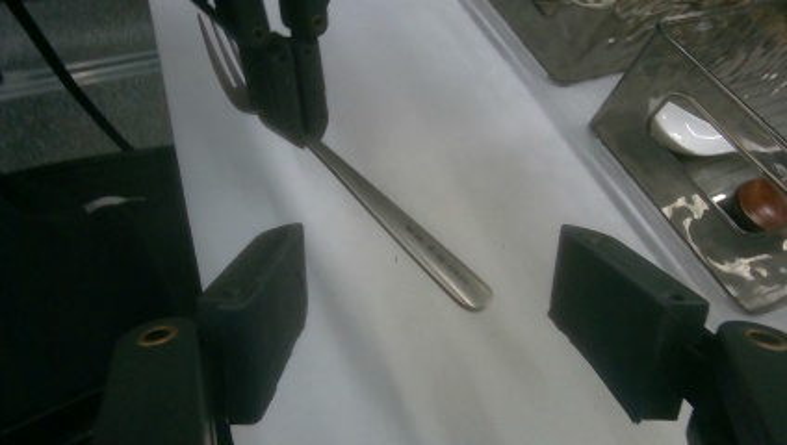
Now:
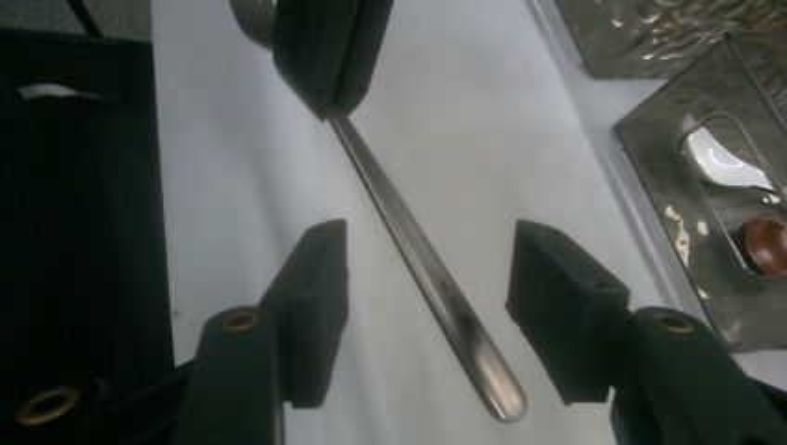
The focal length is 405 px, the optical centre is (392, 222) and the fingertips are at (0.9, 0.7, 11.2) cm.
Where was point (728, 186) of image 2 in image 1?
[714, 155]
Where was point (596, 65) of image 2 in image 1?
[561, 74]
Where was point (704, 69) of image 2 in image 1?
[649, 58]
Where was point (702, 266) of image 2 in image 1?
[702, 236]
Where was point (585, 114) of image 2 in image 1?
[559, 119]
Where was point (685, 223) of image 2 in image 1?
[677, 199]
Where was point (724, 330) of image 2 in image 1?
[737, 293]
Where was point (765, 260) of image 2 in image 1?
[767, 216]
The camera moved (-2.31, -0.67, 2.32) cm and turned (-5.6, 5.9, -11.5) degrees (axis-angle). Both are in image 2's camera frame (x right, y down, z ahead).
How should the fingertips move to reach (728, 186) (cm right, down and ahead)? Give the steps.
Match in image 1: (714, 155)
Lens distortion: small
With the camera's turn undone = (714, 155) rotated by (5.6, -5.9, 11.5) degrees = (665, 178)
Shift in x = 665 − 728 = -63 px
Pixels from centre = 665 − 392 = 273 px
Depth = (focal length × move right − pixels from centre × move ahead) / shift = (405 × (-2.31) − 273 × 2.32) / (-63) = (-935.55 − 633.36) / (-63) = -1568.91 / (-63) = 24.9 cm
Right of the camera ≈ 20.9 cm
Down from the camera ≈ -2.3 cm
Offset = (right, down, depth) − fingertips = (20.9, -2.3, 24.9) − (0.9, 0.7, 11.2) = (20.0, -3.0, 13.7) cm
Between the fingers? no
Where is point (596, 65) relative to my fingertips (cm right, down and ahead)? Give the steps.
Match in image 1: (561, 74)
Lens distortion: small
With the camera's turn undone = (561, 74) rotated by (5.6, -5.9, 11.5) degrees = (549, 68)
Shift in x = 549 − 596 = -47 px
Pixels from centre = 549 − 392 = 157 px
Depth = (focal length × move right − pixels from centre × move ahead) / shift = (405 × (-2.31) − 157 × 2.32) / (-47) = (-935.55 − 364.24) / (-47) = -1299.79 / (-47) = 27.7 cm
Right of the camera ≈ 14.1 cm
Down from the camera ≈ -10.9 cm
Offset = (right, down, depth) − fingertips = (14.1, -10.9, 27.7) − (0.9, 0.7, 11.2) = (13.2, -11.6, 16.5) cm
Between the fingers? no
